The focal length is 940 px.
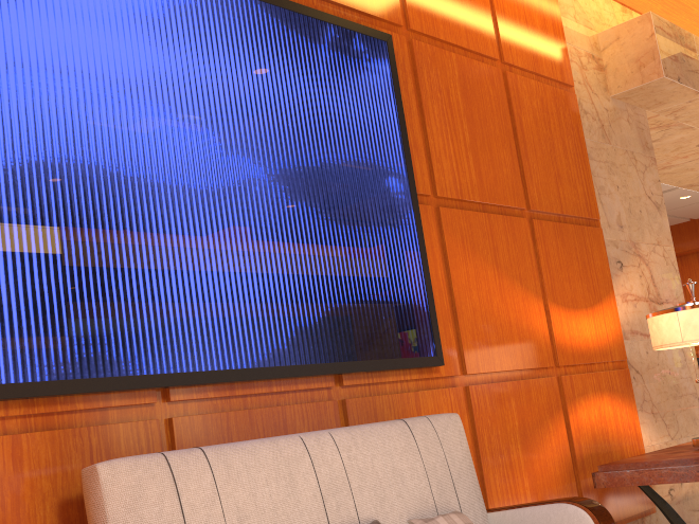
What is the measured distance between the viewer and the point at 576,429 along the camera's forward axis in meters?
4.65

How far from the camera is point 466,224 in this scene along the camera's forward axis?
4323mm

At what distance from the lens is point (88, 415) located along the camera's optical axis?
8.74ft

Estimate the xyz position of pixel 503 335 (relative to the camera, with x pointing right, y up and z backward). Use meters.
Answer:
(0.71, -0.34, -4.35)

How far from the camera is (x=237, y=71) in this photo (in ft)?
11.0

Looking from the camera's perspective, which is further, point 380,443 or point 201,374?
point 380,443

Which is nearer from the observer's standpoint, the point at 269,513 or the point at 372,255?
the point at 269,513

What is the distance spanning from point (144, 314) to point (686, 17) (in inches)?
232

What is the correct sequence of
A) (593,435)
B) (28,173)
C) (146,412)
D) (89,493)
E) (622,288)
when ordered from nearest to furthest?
1. (89,493)
2. (28,173)
3. (146,412)
4. (593,435)
5. (622,288)

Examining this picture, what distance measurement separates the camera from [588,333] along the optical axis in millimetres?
4956

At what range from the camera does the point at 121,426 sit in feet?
8.90

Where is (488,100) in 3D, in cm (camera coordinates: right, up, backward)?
(69, 81, -473)

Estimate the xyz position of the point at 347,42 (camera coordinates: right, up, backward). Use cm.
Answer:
(-1, 90, -387)

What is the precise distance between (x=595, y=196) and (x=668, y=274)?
1.00m

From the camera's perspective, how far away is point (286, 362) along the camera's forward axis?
3.20 meters

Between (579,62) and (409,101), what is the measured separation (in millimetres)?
1961

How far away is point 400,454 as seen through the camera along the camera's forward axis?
318cm

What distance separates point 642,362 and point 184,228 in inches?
133

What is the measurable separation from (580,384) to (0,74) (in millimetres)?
3258

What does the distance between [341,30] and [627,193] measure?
8.79 ft

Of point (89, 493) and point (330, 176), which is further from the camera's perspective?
point (330, 176)

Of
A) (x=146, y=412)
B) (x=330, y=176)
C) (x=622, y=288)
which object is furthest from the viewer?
(x=622, y=288)

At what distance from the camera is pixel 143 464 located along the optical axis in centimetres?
246
